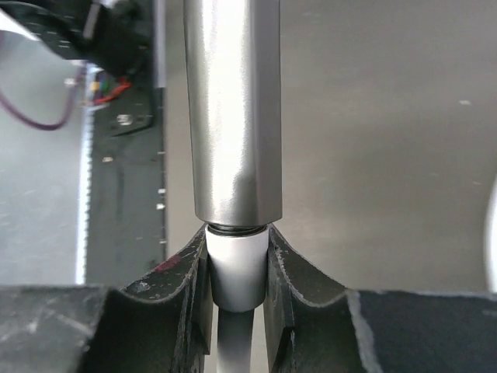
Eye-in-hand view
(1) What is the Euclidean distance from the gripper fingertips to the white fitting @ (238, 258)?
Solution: 4.3 centimetres
